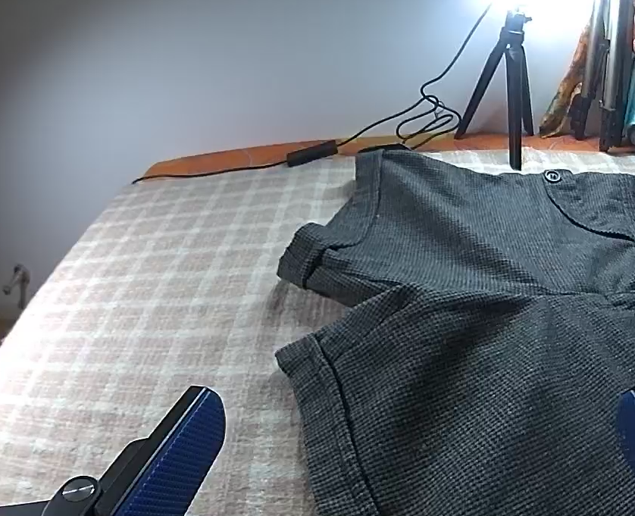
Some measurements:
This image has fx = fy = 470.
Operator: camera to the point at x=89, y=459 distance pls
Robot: 26.4 cm.
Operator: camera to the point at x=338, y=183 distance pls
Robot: 53.2 cm.
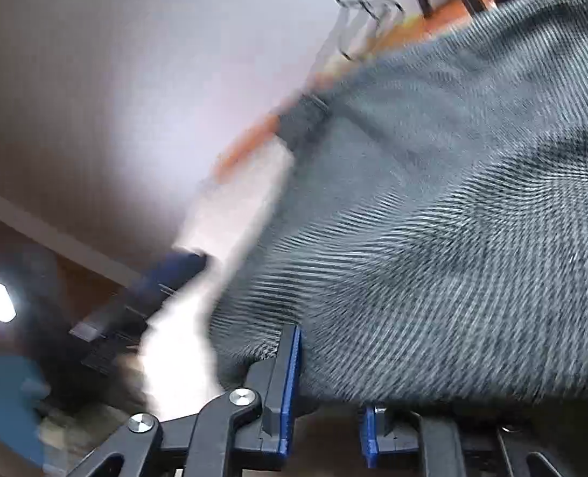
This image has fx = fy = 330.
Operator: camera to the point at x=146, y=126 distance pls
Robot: 57.8 cm.
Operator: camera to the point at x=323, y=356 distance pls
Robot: 10.3 cm.
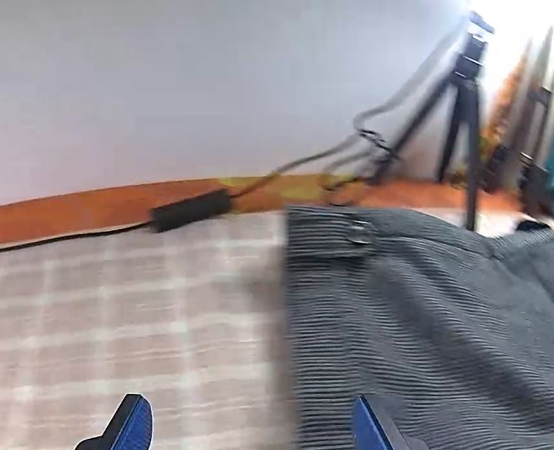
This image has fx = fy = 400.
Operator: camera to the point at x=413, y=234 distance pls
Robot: 26.6 cm.
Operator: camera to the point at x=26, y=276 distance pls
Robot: 25.3 cm.
